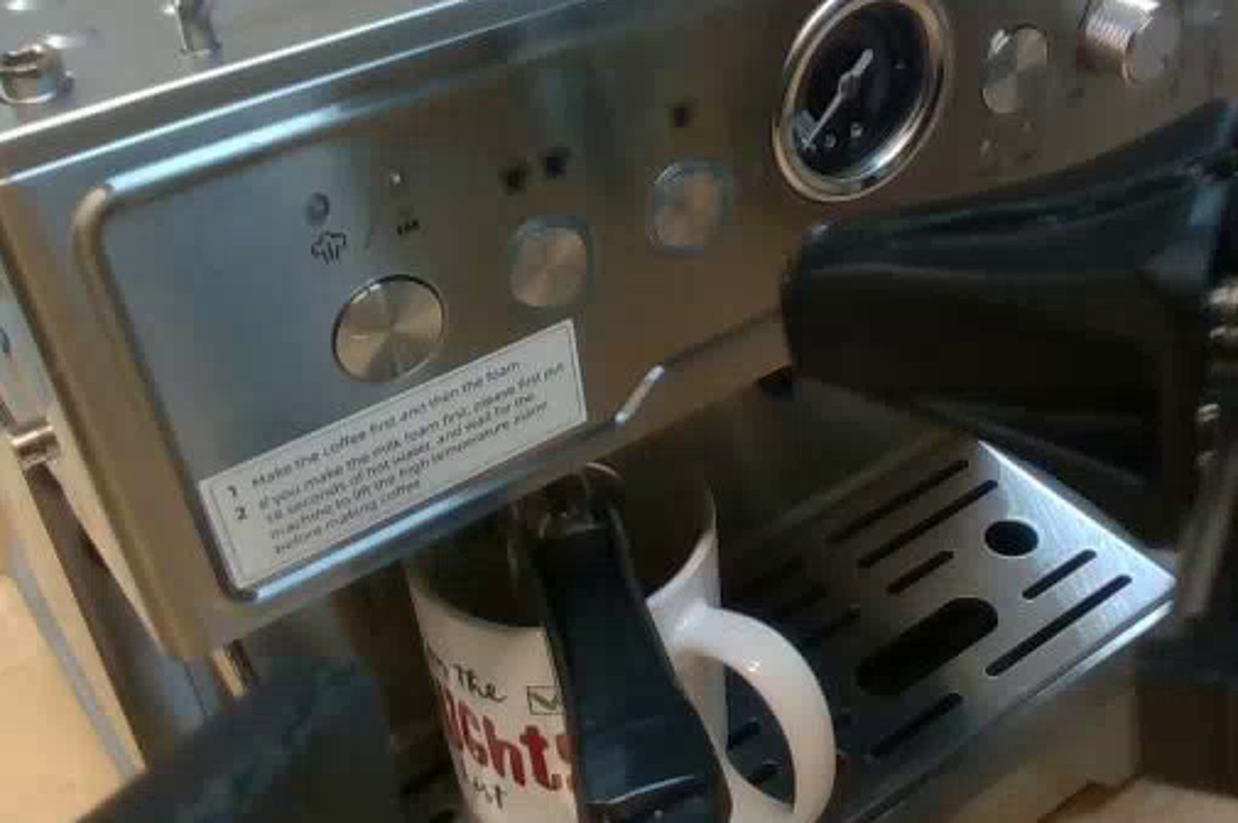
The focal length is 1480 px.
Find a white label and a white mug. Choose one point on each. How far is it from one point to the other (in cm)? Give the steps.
White label: pixel (310, 493), depth: about 25.0 cm
White mug: pixel (491, 665), depth: about 36.5 cm
Difference in the image plane: about 4.8 cm
Depth difference = 36.5 - 25.0 = 11.5 cm
Straight-line distance = sqrt(difference in the image plane^2 + depth difference^2) = sqrt(4.8^2 + 11.5^2) = 12.5 cm
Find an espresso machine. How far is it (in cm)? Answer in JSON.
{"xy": [430, 131], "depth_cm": 23.0}
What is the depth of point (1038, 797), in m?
0.46
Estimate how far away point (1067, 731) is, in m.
0.46
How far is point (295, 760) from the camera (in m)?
0.10
